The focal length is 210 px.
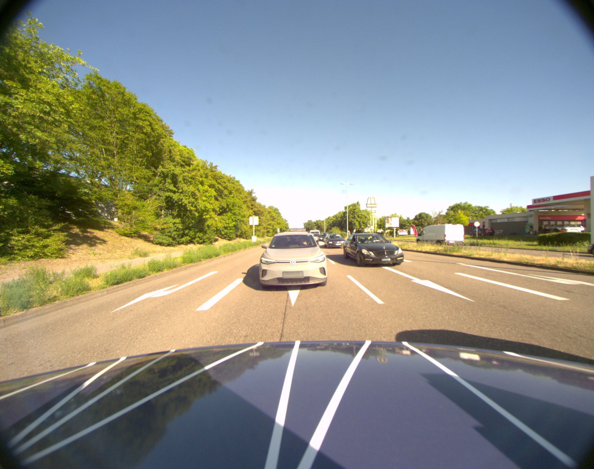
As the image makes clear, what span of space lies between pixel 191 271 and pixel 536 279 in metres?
13.2

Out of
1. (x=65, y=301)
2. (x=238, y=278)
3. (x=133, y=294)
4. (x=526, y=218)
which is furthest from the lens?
(x=526, y=218)

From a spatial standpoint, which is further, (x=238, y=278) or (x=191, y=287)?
(x=238, y=278)

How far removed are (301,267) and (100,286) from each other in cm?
642

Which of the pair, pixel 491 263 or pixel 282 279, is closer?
pixel 282 279

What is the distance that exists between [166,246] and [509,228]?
2290 inches

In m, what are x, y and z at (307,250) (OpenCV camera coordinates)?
(0.27, 0.41, 6.24)

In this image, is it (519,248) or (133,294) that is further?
(519,248)

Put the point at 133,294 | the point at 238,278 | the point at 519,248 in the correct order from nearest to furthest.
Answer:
1. the point at 133,294
2. the point at 238,278
3. the point at 519,248

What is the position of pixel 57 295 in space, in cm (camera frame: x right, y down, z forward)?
(-580, 142, 502)

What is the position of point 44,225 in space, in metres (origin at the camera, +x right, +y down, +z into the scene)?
(-11.01, -0.49, 9.05)

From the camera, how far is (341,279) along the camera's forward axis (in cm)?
737

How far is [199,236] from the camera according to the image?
857 inches

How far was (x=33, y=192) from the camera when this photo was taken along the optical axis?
11.0 metres

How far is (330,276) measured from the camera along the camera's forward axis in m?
7.89

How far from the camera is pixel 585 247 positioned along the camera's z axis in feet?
62.0

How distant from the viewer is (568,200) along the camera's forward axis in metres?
26.9

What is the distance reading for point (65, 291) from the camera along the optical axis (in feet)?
16.7

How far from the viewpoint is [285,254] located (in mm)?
5990

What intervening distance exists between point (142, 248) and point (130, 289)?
995 cm

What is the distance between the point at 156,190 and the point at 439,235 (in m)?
29.5

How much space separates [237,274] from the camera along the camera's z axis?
29.5 ft

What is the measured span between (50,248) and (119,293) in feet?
19.6
